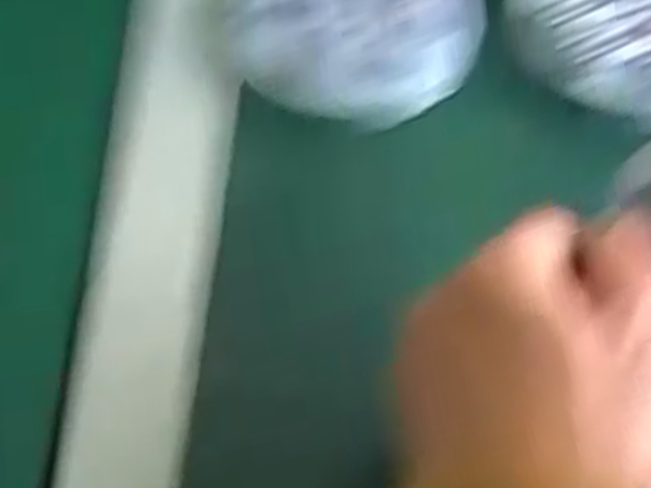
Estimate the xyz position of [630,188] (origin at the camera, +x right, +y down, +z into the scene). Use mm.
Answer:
(104, -19, 428)

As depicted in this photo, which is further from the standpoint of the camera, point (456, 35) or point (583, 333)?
point (456, 35)

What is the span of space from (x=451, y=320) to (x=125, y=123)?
0.665 feet

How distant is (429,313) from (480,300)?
0.016 meters

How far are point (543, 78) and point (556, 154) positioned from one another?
0.035m

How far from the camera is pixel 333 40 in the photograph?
544 mm

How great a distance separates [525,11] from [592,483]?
11.43 inches

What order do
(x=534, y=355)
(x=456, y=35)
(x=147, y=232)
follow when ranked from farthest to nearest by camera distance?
(x=456, y=35) → (x=147, y=232) → (x=534, y=355)

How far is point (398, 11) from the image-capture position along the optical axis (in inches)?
21.91

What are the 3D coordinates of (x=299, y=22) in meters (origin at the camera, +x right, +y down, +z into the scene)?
(-0.012, -0.100, 0.549)

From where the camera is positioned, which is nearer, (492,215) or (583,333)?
(583,333)

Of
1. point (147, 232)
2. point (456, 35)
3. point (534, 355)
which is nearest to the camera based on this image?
point (534, 355)

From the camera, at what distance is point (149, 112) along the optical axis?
52.2 centimetres

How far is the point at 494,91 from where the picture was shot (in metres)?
0.552

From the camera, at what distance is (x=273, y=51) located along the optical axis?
0.538m

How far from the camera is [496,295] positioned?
38.3 centimetres

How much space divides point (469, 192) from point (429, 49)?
2.62 inches

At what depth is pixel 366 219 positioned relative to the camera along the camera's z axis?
532mm

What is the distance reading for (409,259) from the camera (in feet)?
1.780

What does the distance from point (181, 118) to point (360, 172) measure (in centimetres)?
8.2

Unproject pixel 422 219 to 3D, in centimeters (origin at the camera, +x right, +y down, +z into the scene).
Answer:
(4.2, -1.1, 54.0)

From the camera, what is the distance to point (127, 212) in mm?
503

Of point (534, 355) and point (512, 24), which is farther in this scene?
point (512, 24)
